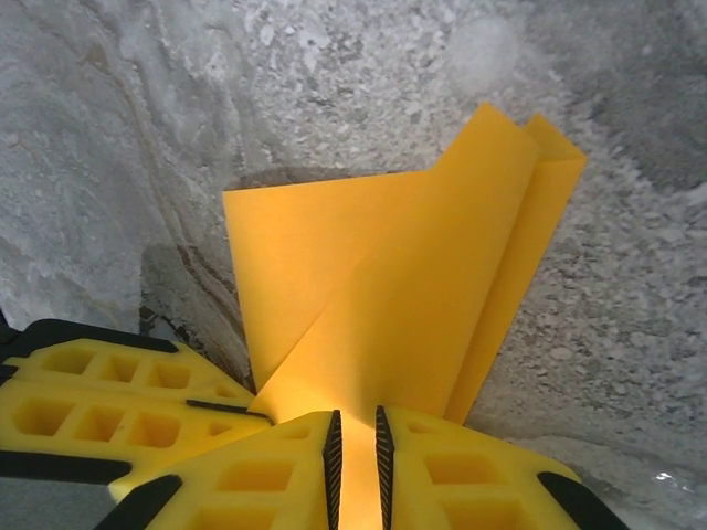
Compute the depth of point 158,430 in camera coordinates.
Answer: Measured from the camera, point 158,430 is 10.3 cm away.
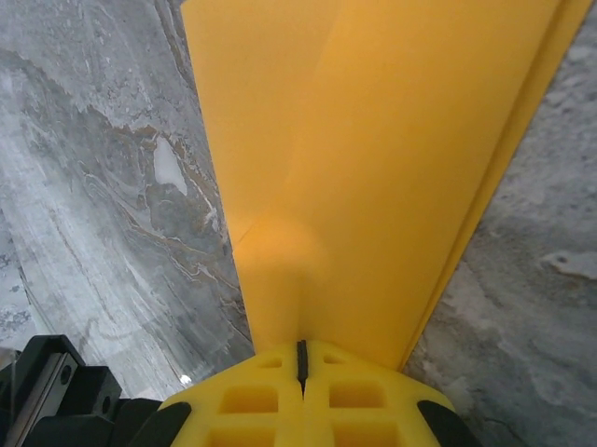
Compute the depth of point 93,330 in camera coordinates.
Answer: Measured from the camera, point 93,330 is 30.2 cm away.
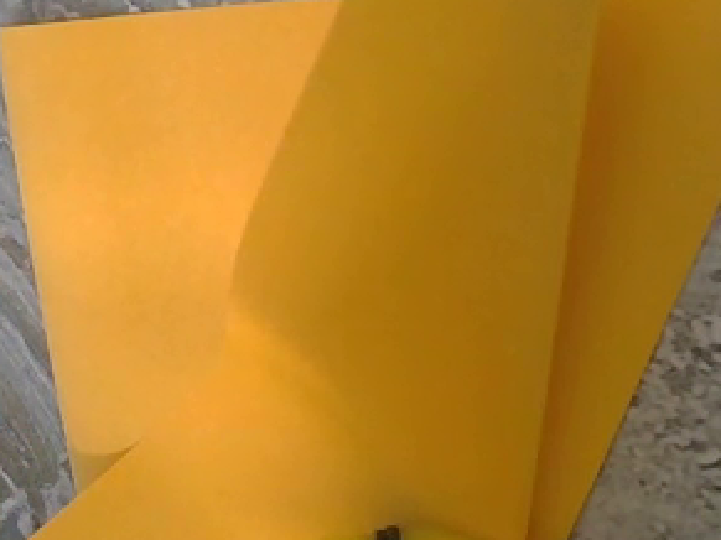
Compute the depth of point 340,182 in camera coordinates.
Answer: Measured from the camera, point 340,182 is 8.3 cm away.
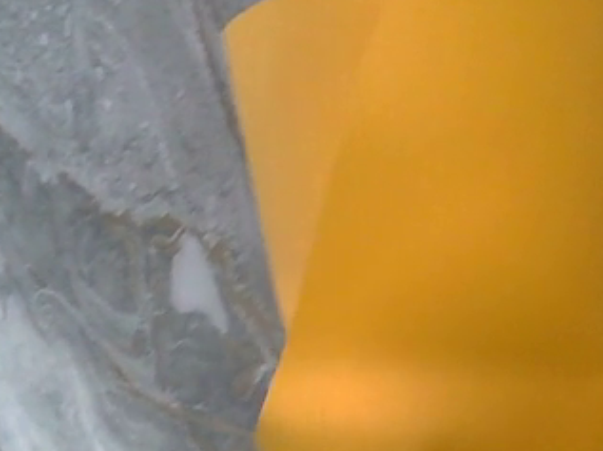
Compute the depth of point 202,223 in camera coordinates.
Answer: Measured from the camera, point 202,223 is 14.7 cm away.
